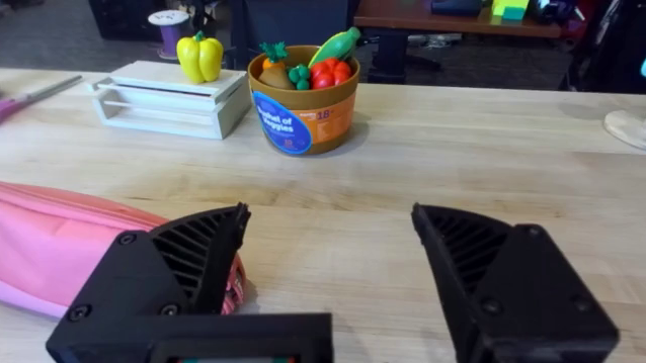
Give the depth of the spot at (273,229) relative to the camera.
1) 678 mm
2) 386 mm
Answer:
2) 386 mm
Is the spot at (254,26) nearer to the camera than the spot at (385,176), or the other way round?
1) the spot at (385,176)
2) the spot at (254,26)
Answer:
1) the spot at (385,176)
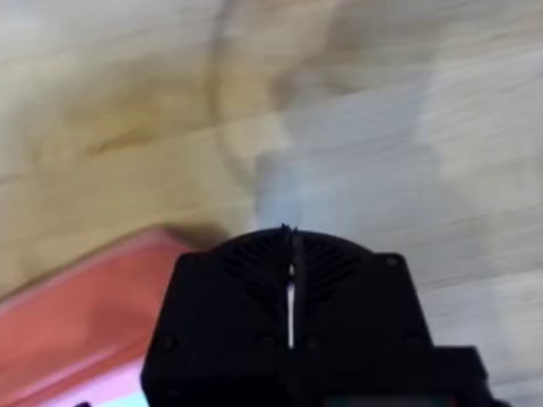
Give the depth of the spot at (309,223) relative to the camera.
1) 419 mm
2) 267 mm
3) 658 mm
4) 170 mm
Answer:
2) 267 mm
